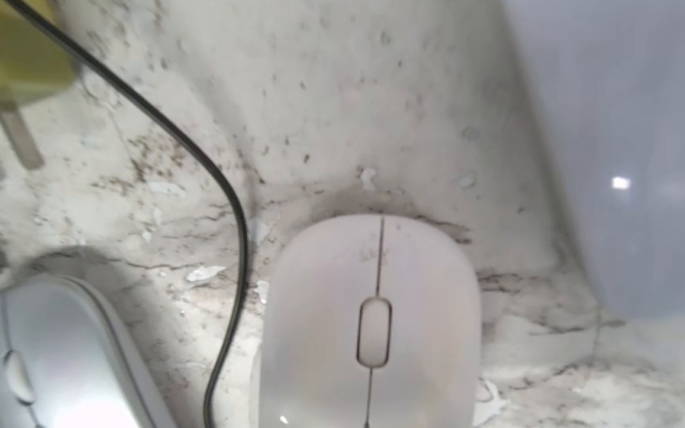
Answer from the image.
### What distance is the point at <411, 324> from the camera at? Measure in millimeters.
Around 96 millimeters.

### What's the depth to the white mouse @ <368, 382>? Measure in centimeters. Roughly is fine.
Around 9 centimeters.

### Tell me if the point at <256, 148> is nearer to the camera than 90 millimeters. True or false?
False.

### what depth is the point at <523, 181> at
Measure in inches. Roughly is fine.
Around 4 inches.

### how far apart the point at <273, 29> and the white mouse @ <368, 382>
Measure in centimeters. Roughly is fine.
Around 8 centimeters.

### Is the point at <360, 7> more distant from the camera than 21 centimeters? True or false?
False.

